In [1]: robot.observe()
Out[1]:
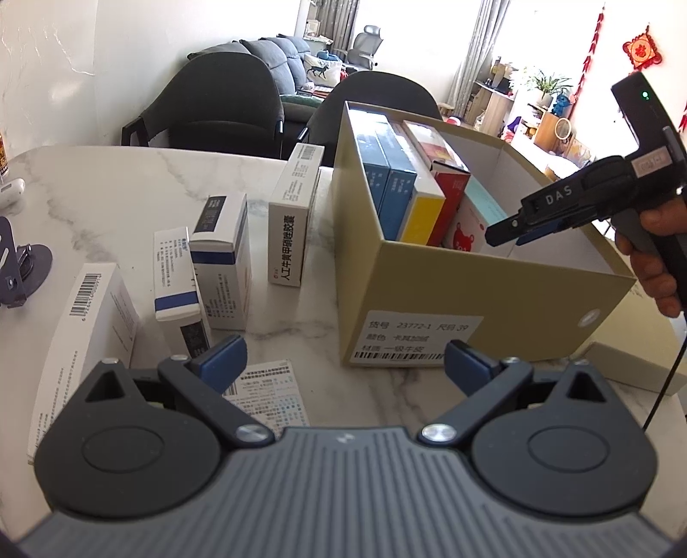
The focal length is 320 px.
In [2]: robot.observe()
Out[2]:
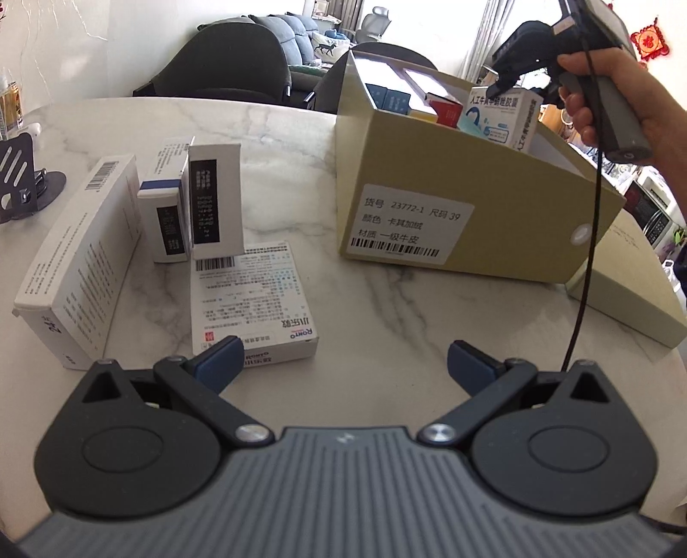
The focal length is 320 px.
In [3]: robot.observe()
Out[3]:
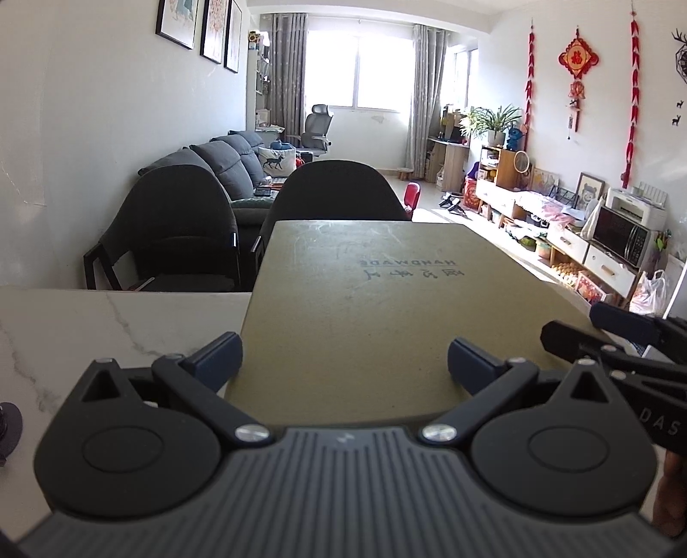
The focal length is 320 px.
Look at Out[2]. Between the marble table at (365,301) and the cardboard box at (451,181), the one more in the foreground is the cardboard box.
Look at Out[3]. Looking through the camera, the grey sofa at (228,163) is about 72 inches away.
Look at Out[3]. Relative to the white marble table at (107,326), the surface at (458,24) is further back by 99 inches.
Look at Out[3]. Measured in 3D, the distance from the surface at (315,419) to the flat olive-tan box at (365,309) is 3 inches.
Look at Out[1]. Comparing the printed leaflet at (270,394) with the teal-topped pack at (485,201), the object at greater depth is the teal-topped pack.
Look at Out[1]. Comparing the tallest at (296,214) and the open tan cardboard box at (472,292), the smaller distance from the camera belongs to the open tan cardboard box.
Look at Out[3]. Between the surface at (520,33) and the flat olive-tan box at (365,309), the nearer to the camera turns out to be the flat olive-tan box at (365,309).
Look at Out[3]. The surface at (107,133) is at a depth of 31 inches.
